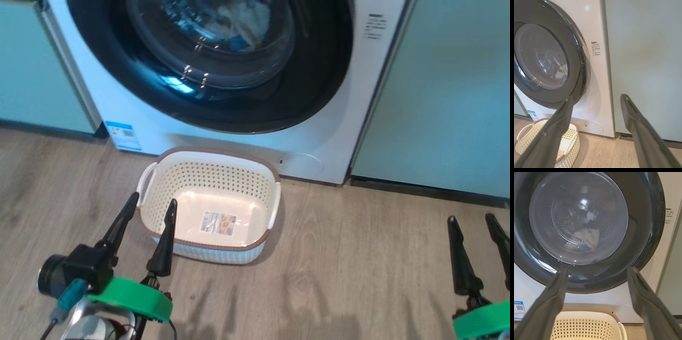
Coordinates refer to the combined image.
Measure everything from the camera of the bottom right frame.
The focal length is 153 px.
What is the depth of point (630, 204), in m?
0.41
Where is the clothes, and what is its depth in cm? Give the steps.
Pixel: (586, 236)
Endpoints: (572, 238), (598, 241)
Size in the image = √((598 − 572)² + (241 − 238)²) = 26 px
True size ≈ 8.7 cm
Distance = focal length × true size ÷ size in the image = 153 × 8.7 ÷ 26 = 51.2 cm
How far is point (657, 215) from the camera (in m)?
0.41
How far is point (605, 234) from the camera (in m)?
0.49
